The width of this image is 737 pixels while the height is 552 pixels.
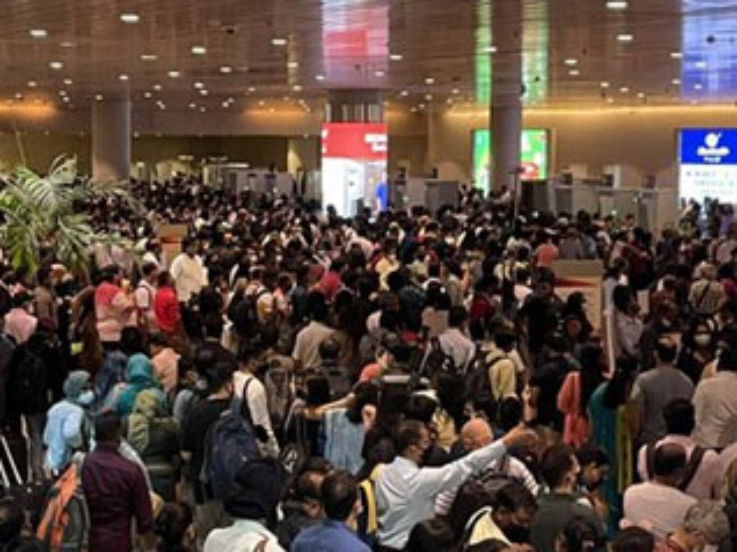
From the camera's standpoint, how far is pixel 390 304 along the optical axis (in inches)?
561

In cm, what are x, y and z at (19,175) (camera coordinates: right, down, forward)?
(-397, -115, 1877)

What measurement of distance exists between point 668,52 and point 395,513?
16187 millimetres

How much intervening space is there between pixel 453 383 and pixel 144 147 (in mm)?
61125

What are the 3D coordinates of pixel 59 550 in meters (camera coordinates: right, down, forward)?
(-1.41, 1.25, 7.51)

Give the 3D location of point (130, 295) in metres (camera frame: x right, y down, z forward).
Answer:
(-2.33, 0.19, 16.20)

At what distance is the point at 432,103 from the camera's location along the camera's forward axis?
48.3 metres

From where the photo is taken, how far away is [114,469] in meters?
7.90

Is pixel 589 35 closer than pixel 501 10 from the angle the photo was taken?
No

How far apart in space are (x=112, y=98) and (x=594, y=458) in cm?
3978

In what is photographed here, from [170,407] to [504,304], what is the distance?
633 centimetres

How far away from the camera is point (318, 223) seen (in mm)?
30214

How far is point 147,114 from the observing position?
56.9 m

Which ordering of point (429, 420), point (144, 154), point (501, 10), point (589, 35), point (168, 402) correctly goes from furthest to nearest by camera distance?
point (144, 154), point (589, 35), point (501, 10), point (168, 402), point (429, 420)

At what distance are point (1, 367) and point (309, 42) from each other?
1058cm

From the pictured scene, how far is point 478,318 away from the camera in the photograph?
15.4m

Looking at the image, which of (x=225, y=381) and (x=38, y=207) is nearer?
(x=225, y=381)

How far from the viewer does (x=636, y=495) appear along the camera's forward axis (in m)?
7.50

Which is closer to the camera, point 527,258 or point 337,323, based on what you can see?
point 337,323

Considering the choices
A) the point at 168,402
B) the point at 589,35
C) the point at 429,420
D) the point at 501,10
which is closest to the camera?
the point at 429,420

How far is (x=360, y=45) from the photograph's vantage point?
22.0m

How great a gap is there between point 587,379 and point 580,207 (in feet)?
85.8

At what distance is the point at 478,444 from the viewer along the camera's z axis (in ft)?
28.4
